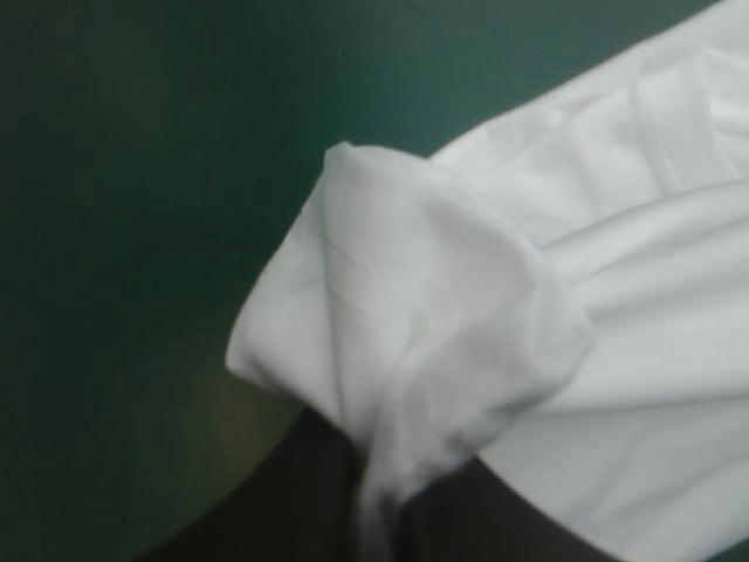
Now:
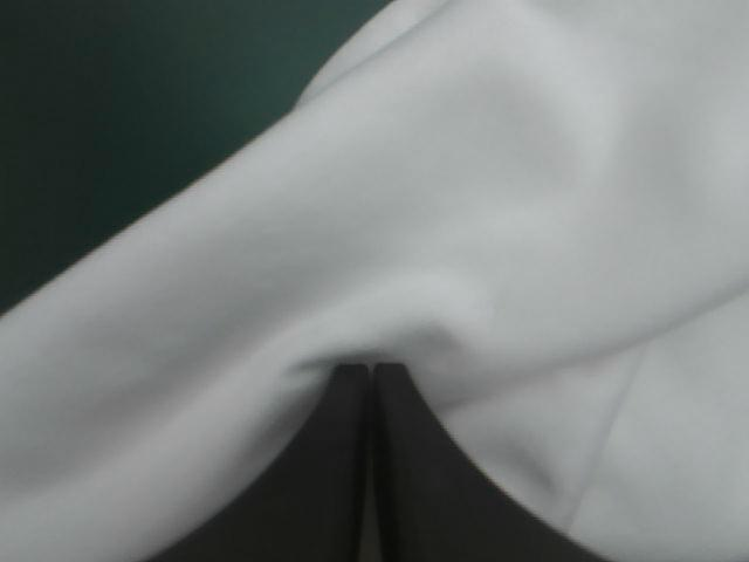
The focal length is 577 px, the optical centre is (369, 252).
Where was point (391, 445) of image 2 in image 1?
on the gripper
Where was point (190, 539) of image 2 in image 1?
on the gripper
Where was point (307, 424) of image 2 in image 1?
on the gripper
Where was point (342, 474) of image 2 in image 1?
on the gripper
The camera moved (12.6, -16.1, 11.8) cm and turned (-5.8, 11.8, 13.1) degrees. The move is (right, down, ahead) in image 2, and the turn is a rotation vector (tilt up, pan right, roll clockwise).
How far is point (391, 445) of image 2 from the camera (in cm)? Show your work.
Match in image 1: it moves with the camera, so can't triangulate
Depth ~ 8.6 cm
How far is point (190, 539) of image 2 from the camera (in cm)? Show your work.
Match in image 1: it moves with the camera, so can't triangulate
Depth ~ 6.2 cm
